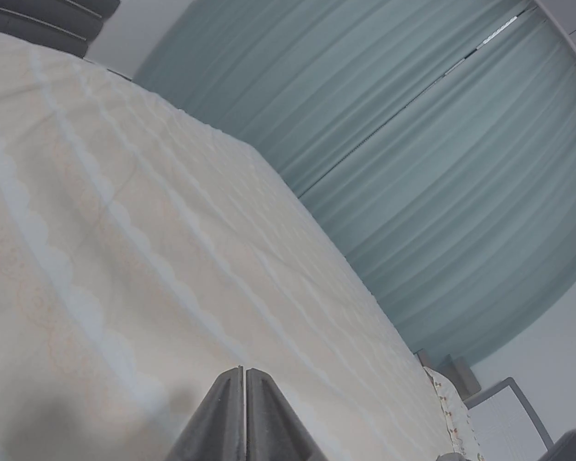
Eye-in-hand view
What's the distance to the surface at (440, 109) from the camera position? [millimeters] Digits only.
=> 1192
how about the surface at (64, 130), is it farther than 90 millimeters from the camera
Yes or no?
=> Yes
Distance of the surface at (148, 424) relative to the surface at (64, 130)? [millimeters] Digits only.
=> 251
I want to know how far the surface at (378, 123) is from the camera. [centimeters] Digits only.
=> 127.9
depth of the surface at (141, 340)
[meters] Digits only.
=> 0.110
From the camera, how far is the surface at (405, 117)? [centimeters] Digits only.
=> 124.3
